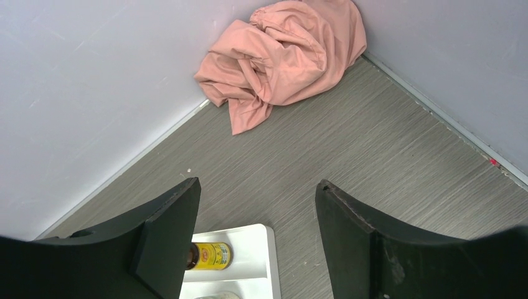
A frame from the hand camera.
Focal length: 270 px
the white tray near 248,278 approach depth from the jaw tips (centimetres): 3.8
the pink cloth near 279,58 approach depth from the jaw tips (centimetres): 31.5
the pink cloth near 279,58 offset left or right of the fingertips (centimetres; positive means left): -3.5
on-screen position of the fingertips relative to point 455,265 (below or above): above
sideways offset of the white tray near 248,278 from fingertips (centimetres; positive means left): +1.7
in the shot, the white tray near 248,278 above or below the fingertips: below
